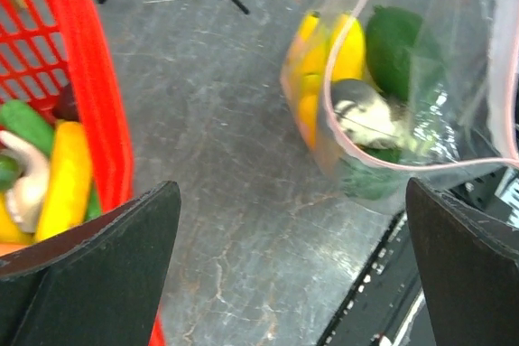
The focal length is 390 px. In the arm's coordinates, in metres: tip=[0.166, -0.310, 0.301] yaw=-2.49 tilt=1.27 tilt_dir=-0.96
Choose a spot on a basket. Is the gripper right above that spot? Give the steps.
Basket: at (7, 38)
Going straight down, the gripper lands at: (257, 258)
Error right in the image ~ -0.224 m
Error up in the image ~ 0.167 m
Image right, in the arm's axes = (cos(yaw), sin(yaw)) = (cos(-2.49), sin(-2.49)) = (-0.795, -0.606)
Image up, in the arm's axes = (-sin(yaw), cos(yaw)) = (0.606, -0.795)
Move = error right * image right + error up * image up = -0.224 * (-0.795, -0.606) + 0.167 * (0.606, -0.795) = (0.279, 0.003) m
Target = tip + move = (0.166, -0.310) + (0.279, 0.003) = (0.445, -0.307) m
Length of the move = sqrt(0.279**2 + 0.003**2) = 0.279 m
Lined up (within 0.02 m)? 0.279 >= 0.02, so no
